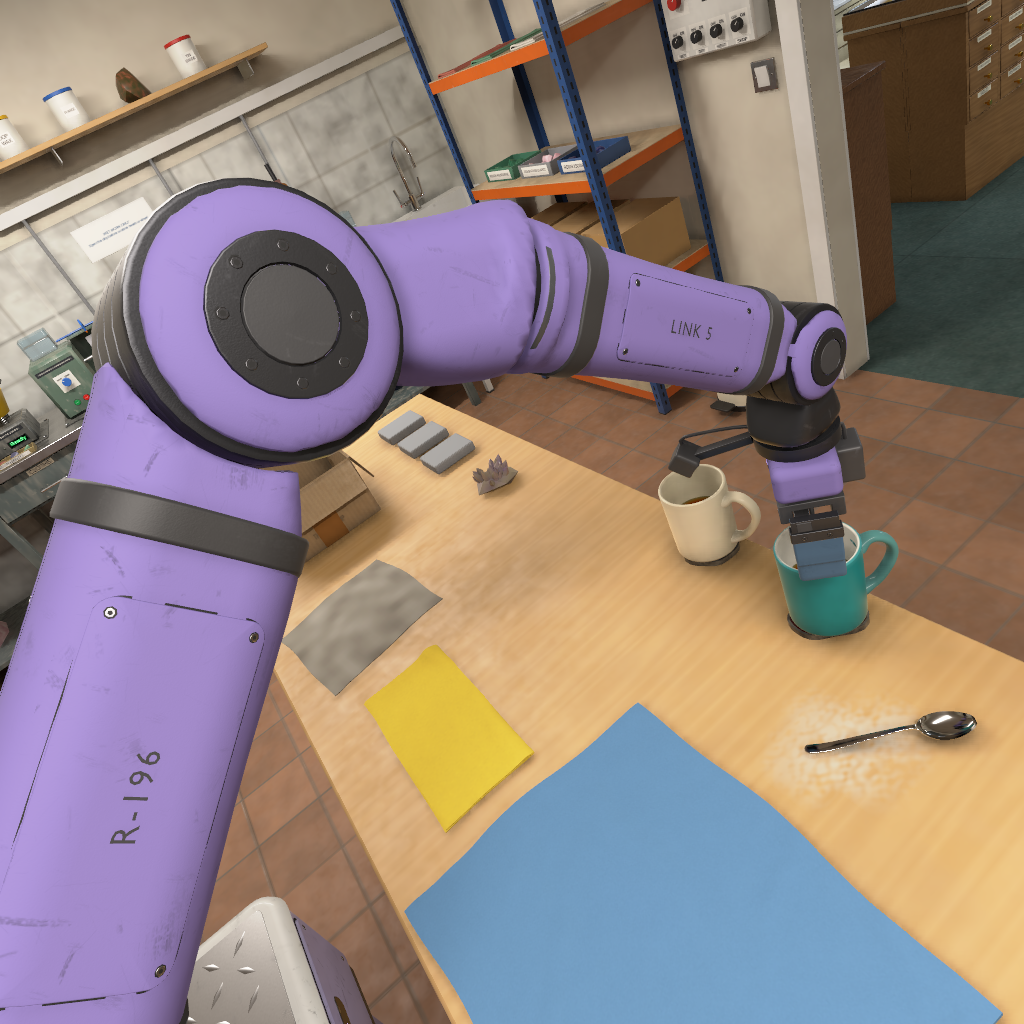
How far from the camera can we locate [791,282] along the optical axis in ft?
8.228

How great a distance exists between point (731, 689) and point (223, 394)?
611 millimetres

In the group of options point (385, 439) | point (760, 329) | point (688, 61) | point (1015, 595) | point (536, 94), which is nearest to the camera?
point (760, 329)

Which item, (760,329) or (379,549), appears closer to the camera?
(760,329)

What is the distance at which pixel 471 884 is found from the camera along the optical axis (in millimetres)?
655

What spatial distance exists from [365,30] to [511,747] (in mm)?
3672

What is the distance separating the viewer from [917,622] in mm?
693

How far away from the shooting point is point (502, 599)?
959 millimetres

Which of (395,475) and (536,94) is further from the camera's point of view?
(536,94)

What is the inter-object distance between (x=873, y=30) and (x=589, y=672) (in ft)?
12.073

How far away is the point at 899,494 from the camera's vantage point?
2032 mm

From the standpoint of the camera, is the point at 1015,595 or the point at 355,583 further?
the point at 1015,595

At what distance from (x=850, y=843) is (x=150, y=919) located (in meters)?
0.526

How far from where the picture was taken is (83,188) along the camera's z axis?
2921 mm

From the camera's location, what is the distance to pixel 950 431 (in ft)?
7.059

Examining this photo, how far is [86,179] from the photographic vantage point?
2917 mm

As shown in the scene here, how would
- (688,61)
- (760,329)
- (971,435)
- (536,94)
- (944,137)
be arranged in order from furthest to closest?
(944,137) > (536,94) > (688,61) > (971,435) > (760,329)

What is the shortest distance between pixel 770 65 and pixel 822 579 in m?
2.042

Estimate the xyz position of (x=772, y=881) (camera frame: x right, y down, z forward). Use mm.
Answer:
(209, 296, 560)

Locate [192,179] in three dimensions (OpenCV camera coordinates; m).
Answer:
(-1.435, -1.494, 3.138)

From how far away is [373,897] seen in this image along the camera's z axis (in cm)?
167.7

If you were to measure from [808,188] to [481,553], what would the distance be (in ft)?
6.126

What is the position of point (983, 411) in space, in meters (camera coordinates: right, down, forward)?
(1.461, -0.311, 2.164)
